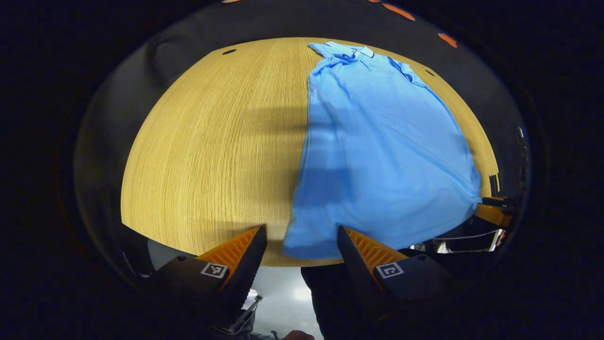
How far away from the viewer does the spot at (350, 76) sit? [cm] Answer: Roughly 23.0 centimeters.
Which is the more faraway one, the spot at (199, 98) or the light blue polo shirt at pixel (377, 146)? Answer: The spot at (199, 98).
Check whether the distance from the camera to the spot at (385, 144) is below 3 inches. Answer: No.
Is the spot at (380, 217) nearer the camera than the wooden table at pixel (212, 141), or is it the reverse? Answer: The spot at (380, 217).
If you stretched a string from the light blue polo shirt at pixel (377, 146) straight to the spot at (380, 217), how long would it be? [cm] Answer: Roughly 9.9 centimeters.
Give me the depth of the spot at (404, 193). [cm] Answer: Roughly 15.6 centimeters.
